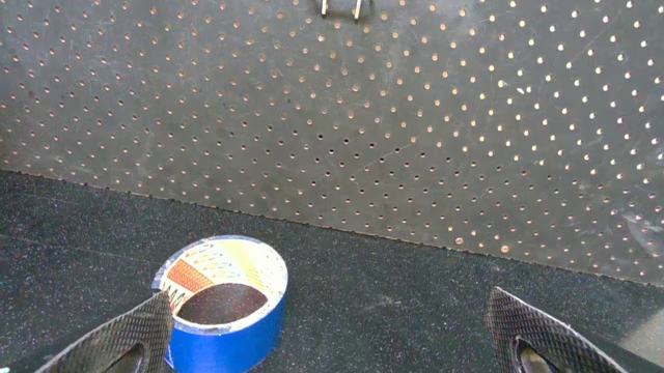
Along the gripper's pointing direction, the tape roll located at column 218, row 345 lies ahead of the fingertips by 0.058 m.
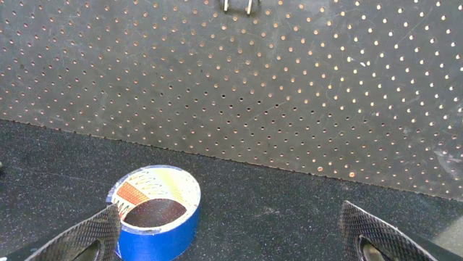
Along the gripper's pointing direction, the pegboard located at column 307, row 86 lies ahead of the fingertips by 0.237 m.
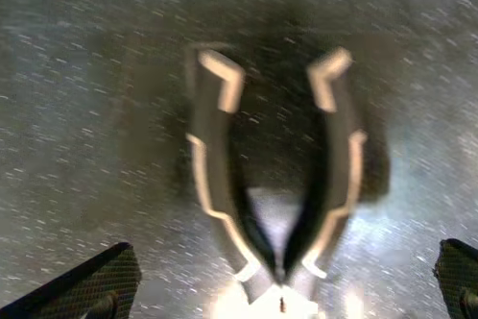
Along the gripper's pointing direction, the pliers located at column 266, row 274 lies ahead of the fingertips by 0.009 m.
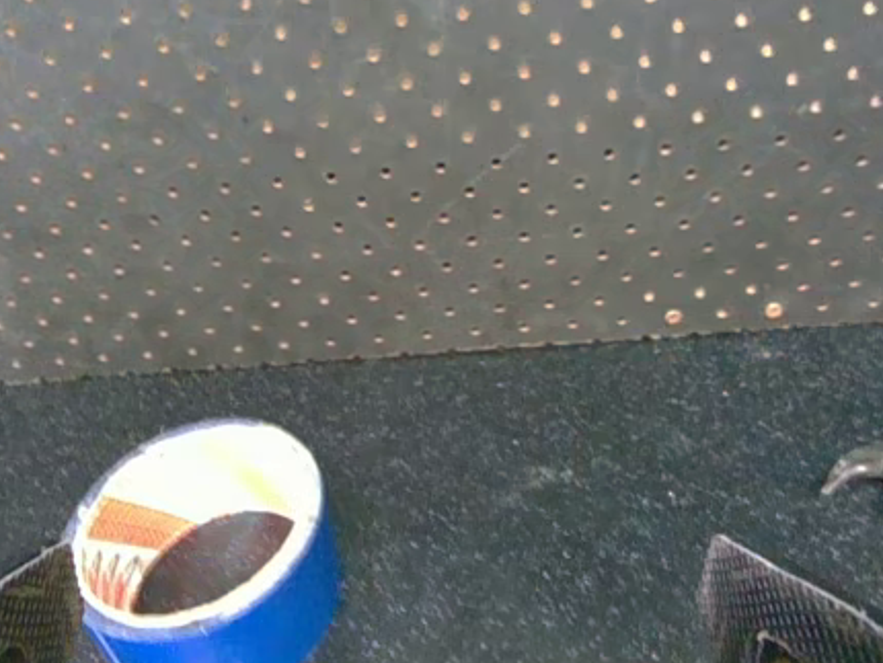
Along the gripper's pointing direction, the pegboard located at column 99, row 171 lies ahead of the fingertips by 0.243 m.
